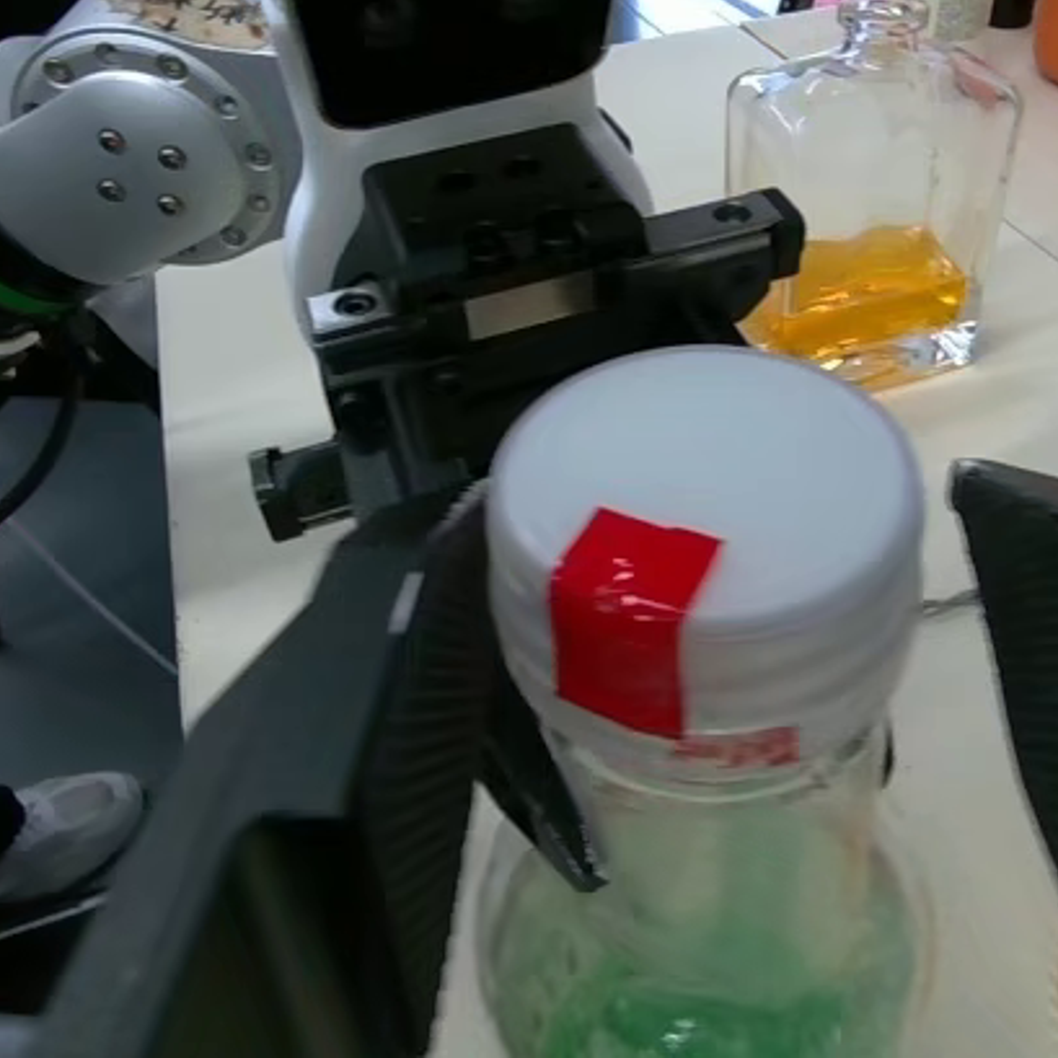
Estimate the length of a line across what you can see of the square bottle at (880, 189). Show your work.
Physical span ≈ 9.9 cm
Endpoints: (725, 160), (1002, 213)
Span in pixels = √((1002 - 725)² + (213 - 160)²) = 282 px
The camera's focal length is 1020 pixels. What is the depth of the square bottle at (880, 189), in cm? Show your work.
Depth = focal length × physical span / span in pixels = 1020 × 9.9 / 282 = 35.8 cm
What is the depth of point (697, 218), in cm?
15.6
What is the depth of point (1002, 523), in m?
0.087
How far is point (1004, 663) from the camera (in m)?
0.088
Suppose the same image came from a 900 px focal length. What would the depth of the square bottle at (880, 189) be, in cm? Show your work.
Depth = focal length × physical span / span in pixels = 900 × 9.9 / 282 = 31.6 cm
